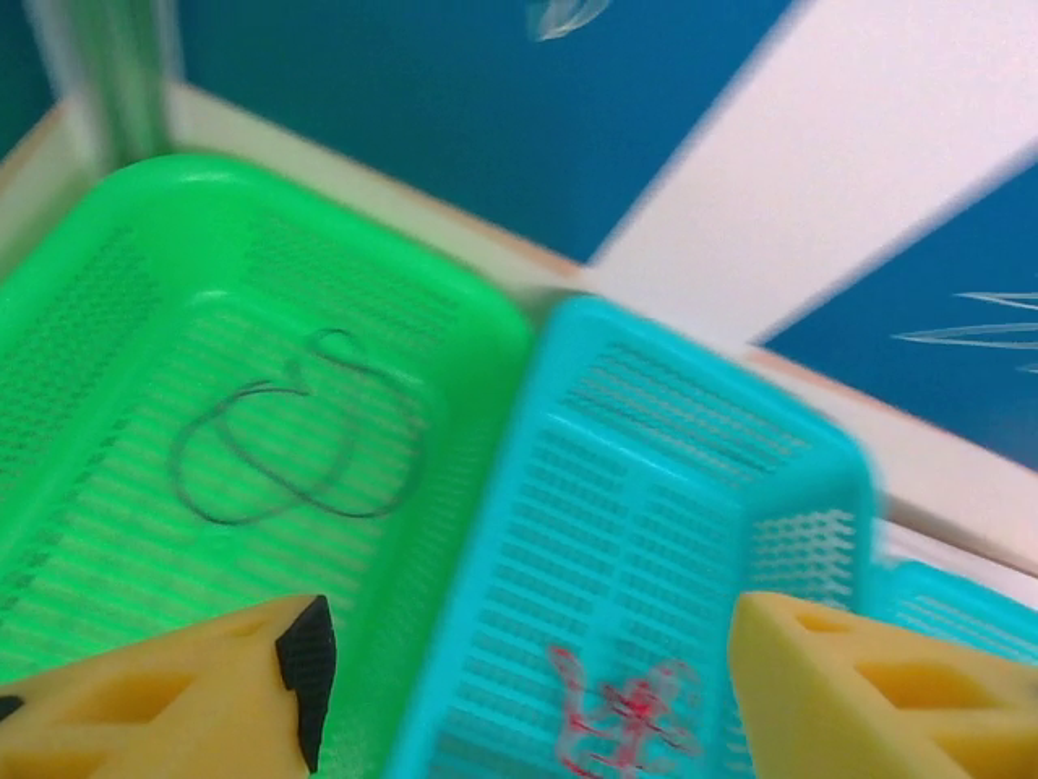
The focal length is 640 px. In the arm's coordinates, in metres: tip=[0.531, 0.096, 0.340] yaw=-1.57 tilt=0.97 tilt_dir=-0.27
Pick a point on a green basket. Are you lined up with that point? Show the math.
Green basket: at (98, 260)
Going straight down, the gripper lands at: (326, 689)
Gap right in the picture ≈ -0.150 m
Gap up in the picture ≈ 0.198 m
Picture right, in the arm's axes = (cos(yaw), sin(yaw)) = (cos(-1.57), sin(-1.57)) = (0.001, -1.000)
Picture up, in the arm's axes = (-sin(yaw), cos(yaw)) = (1.000, 0.001)
Move = gap right · picture right + gap up · picture up = -0.150 · (0.001, -1.000) + 0.198 · (1.000, 0.001) = (0.198, 0.150) m
New position = tip + move = (0.531, 0.096) + (0.198, 0.150) = (0.729, 0.246) m
Distance to move = √(0.198² + 0.150²) = 0.248 m
Lined up (within 0.02 m)? 0.248 ≥ 0.02, so no
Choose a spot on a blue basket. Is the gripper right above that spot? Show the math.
Blue basket: at (698, 438)
Going straight down, the gripper lands at: (326, 689)
Gap right in the picture ≈ 0.242 m
Gap up in the picture ≈ 0.170 m
Picture right, in the arm's axes = (cos(yaw), sin(yaw)) = (cos(-1.57), sin(-1.57)) = (0.001, -1.000)
Picture up, in the arm's axes = (-sin(yaw), cos(yaw)) = (1.000, 0.001)
Move = gap right · picture right + gap up · picture up = 0.242 · (0.001, -1.000) + 0.170 · (1.000, 0.001) = (0.170, -0.242) m
New position = tip + move = (0.531, 0.096) + (0.170, -0.242) = (0.701, -0.146) m
Distance to move = √(0.170² + (-0.242)²) = 0.296 m
Lined up (within 0.02 m)? 0.296 ≥ 0.02, so no
